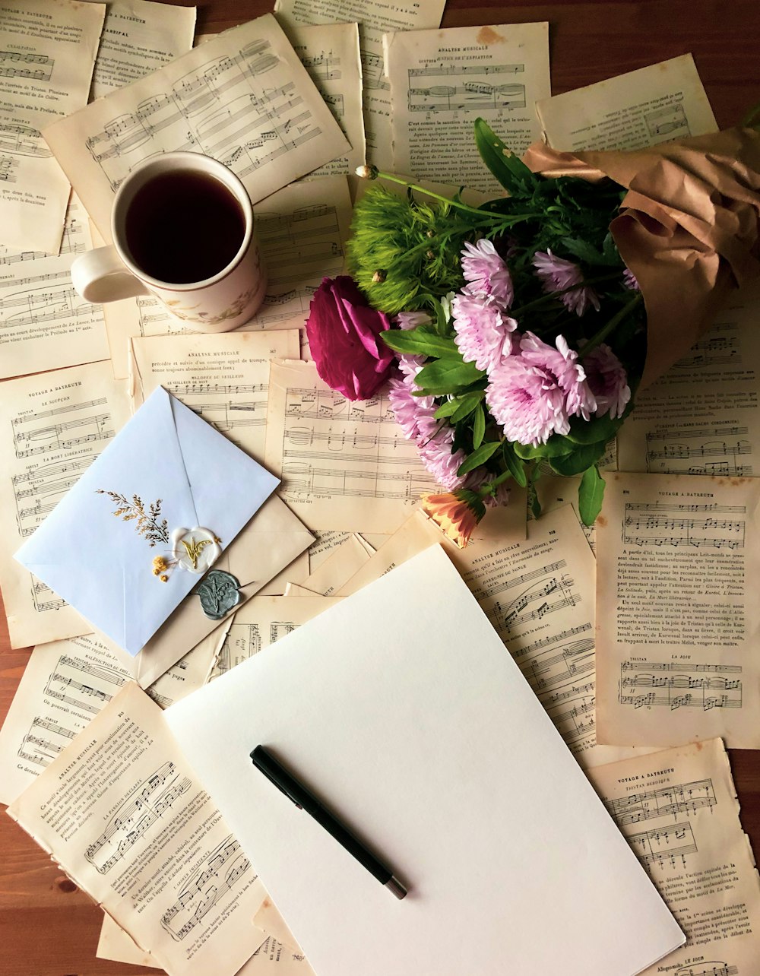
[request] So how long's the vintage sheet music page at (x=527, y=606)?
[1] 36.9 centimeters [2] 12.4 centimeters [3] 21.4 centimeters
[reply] 3
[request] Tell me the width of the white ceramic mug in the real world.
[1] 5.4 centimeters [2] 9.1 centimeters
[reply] 2
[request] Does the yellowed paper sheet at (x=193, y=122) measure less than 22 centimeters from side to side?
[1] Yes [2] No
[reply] 1
